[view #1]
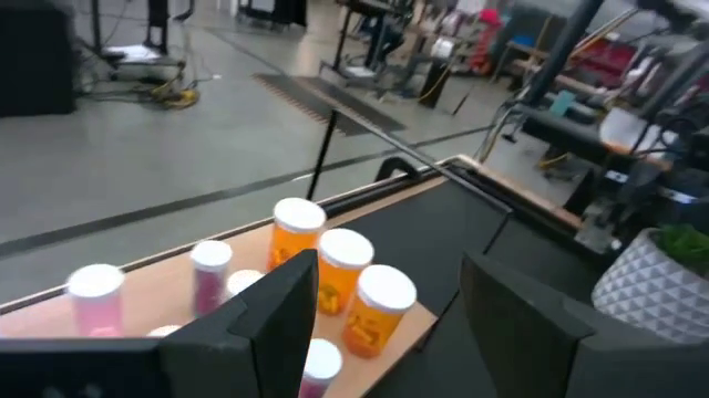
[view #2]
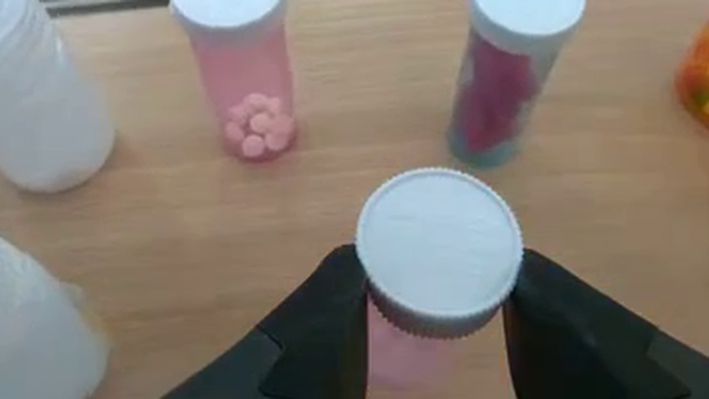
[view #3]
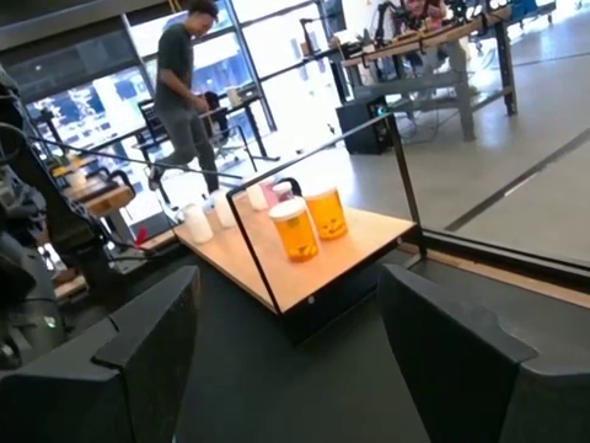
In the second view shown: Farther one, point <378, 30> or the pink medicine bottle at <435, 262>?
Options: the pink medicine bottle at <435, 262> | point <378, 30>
point <378, 30>
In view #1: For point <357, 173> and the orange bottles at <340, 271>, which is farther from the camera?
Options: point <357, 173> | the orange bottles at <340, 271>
point <357, 173>
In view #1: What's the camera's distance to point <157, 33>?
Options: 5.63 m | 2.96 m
2.96 m
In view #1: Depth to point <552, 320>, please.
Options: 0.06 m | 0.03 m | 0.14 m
0.06 m
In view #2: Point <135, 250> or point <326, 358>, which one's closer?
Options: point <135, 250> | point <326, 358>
point <326, 358>
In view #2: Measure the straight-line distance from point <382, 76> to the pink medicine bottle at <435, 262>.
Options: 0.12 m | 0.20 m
0.12 m
